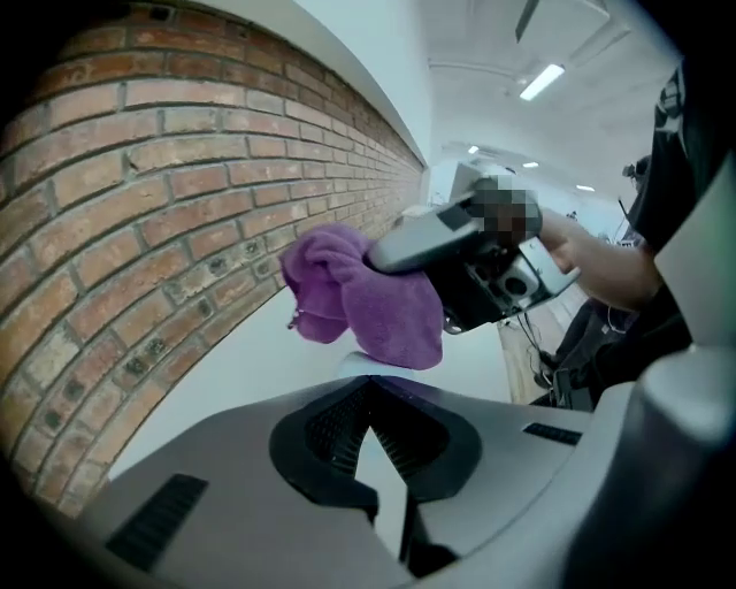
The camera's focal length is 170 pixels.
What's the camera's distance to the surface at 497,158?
about 261.1cm

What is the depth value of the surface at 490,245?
about 12.8cm

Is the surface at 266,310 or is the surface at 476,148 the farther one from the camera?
the surface at 476,148

